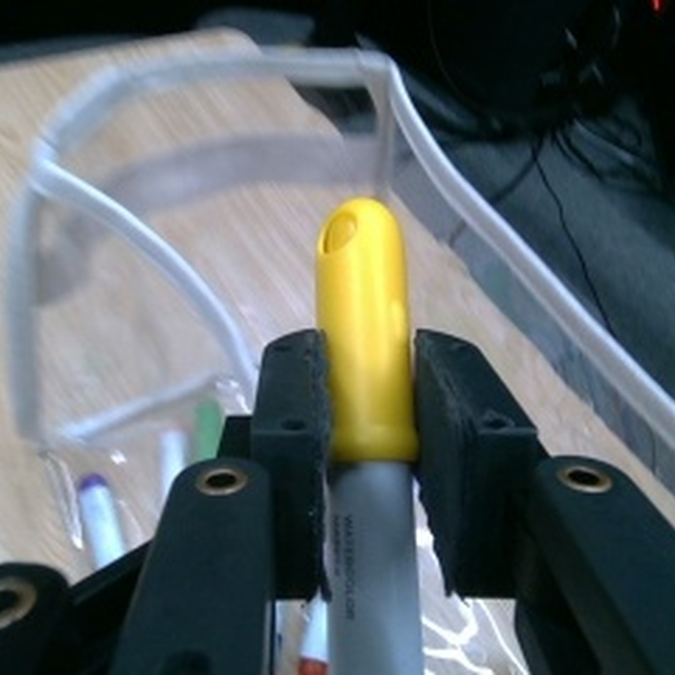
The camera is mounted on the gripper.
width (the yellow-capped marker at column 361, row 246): 1.6 centimeters
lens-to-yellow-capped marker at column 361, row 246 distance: 12.2 centimeters
